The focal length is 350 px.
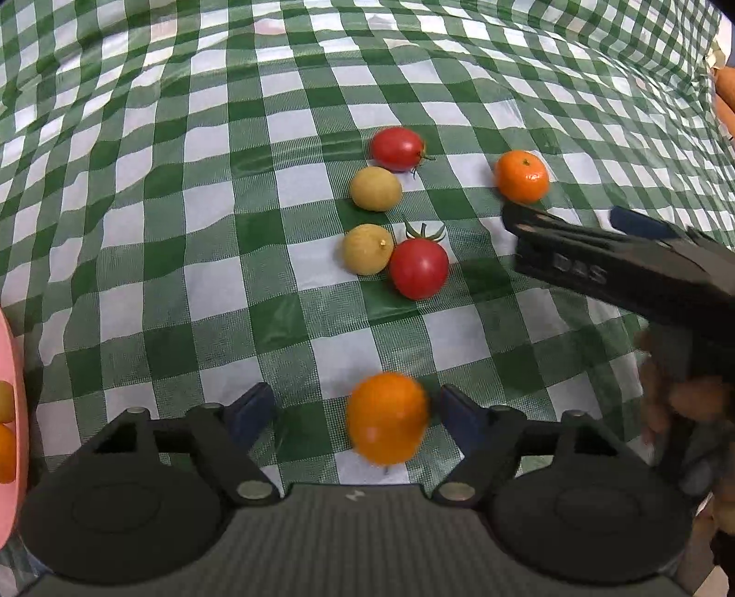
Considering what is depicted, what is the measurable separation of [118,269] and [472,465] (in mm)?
204

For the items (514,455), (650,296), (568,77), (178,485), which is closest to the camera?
(178,485)

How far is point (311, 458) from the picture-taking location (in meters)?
0.146

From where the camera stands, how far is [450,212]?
0.211m

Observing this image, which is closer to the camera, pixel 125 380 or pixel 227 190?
pixel 125 380

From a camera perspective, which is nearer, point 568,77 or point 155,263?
point 155,263

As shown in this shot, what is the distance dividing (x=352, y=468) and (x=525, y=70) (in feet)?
1.363

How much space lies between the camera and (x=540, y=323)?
188 mm

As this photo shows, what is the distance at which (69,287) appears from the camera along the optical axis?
158mm

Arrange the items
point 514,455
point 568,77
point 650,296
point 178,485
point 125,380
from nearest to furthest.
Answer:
point 178,485, point 514,455, point 650,296, point 125,380, point 568,77

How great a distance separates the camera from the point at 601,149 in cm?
26.8

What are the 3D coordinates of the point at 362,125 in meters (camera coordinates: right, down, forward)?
(-0.003, -0.125, 0.227)

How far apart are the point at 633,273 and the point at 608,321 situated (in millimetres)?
113

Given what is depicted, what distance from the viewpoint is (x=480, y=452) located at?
73 mm

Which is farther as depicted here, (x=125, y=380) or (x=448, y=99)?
(x=448, y=99)

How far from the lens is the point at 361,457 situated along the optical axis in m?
0.150

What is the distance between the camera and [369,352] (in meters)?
0.169

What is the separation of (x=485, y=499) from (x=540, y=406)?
135 mm

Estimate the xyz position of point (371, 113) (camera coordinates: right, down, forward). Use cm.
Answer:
(0.4, -14.0, 23.3)

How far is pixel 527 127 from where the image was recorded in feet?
0.834

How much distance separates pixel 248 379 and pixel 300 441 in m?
0.039

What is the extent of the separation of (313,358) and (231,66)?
0.265m

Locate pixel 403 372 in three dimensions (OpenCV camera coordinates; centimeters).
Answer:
(1.8, 3.7, 16.8)
